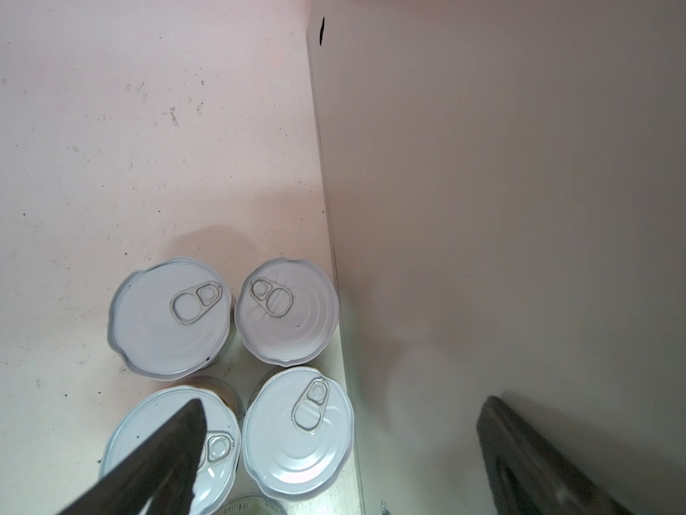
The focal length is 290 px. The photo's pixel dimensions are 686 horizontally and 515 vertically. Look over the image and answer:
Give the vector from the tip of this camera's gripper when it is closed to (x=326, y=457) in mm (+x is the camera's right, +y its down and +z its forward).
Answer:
(-10, 75, 99)

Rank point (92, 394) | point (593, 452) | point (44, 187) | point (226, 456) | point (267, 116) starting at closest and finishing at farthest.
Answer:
point (593, 452)
point (226, 456)
point (92, 394)
point (44, 187)
point (267, 116)

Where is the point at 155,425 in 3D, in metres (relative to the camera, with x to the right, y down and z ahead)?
(-0.112, 0.094, 0.173)

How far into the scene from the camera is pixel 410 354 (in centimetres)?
14.7

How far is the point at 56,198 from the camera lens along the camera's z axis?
0.242 m

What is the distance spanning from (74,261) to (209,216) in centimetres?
10.8

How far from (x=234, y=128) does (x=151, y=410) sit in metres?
0.251

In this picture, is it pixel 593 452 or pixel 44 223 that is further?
pixel 44 223

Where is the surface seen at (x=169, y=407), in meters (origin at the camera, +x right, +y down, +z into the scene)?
(-0.106, 0.085, 0.176)

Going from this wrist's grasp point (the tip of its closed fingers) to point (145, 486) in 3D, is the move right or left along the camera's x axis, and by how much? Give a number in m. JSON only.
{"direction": "left", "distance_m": 0.046}

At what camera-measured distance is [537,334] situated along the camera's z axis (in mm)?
77

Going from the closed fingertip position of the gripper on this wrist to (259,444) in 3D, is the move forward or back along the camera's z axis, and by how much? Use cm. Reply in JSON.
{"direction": "forward", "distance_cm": 9.1}

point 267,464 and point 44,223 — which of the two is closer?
point 267,464

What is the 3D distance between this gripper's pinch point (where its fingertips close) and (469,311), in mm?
56

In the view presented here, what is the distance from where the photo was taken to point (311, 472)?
0.190 m

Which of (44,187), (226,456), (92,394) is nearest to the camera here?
(226,456)

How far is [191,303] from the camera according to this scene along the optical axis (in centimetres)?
19.5

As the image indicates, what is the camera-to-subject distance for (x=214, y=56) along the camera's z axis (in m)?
0.321

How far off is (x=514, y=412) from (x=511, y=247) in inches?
1.75

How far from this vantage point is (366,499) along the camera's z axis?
0.755 ft

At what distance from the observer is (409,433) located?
0.505ft

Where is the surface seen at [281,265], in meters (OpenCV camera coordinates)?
(-0.046, 0.005, 0.218)

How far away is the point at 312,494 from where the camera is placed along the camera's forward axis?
0.187 meters

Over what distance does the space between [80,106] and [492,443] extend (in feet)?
1.277

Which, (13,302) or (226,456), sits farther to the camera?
(13,302)

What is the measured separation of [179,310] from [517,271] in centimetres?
19.5

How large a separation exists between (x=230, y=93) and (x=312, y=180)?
0.128 metres
